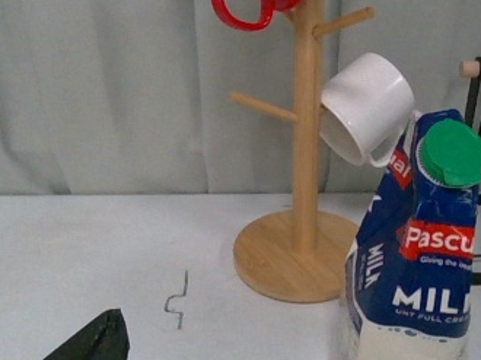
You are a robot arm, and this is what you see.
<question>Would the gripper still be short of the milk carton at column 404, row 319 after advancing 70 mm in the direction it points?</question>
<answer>Yes</answer>
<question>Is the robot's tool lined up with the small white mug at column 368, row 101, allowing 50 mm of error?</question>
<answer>No</answer>
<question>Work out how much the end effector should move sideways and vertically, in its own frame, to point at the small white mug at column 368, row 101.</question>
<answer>Right by 4.3 cm, down by 9.5 cm</answer>
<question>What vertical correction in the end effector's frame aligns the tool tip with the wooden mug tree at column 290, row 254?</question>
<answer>Down by 23.6 cm</answer>
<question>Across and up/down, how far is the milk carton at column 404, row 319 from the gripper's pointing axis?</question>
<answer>Right by 4.4 cm, down by 13.5 cm</answer>
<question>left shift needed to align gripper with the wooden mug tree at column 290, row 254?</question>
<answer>Yes</answer>
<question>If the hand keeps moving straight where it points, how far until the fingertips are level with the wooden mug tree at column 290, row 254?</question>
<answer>34.5 cm</answer>
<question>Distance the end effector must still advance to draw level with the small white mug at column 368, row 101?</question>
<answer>35.3 cm</answer>
